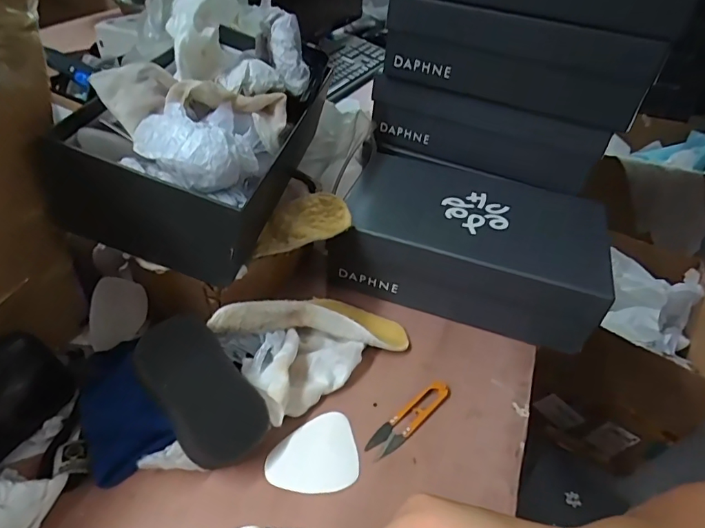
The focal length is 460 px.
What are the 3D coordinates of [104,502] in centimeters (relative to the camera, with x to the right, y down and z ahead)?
(-19.2, 18.5, 35.8)

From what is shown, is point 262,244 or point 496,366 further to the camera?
point 496,366

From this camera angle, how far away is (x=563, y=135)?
54.9 cm

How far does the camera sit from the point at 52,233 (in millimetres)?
410

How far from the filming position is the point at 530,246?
49.6 cm

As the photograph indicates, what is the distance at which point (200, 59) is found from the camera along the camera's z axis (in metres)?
0.401

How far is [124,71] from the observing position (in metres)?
0.357

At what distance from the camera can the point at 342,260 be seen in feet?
1.750

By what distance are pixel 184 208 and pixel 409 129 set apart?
37.1 centimetres

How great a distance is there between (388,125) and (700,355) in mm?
925

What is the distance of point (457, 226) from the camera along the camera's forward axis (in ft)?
1.709

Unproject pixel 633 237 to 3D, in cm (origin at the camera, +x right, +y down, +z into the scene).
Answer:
(75.5, -7.0, 125.5)

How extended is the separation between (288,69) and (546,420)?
1051 millimetres

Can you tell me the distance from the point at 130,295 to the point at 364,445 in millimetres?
268

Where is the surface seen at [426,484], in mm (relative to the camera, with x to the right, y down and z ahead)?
(62, 187, 394)

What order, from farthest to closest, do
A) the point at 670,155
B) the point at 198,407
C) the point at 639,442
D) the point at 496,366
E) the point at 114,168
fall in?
the point at 670,155
the point at 639,442
the point at 496,366
the point at 198,407
the point at 114,168

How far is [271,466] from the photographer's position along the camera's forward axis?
391 millimetres

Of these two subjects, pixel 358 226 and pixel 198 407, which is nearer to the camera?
pixel 198 407

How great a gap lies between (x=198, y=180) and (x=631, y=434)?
1.115m

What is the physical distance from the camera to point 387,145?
0.651m

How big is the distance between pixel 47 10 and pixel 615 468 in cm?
257.7

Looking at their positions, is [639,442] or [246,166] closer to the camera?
[246,166]

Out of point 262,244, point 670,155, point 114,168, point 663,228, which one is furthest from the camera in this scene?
point 670,155
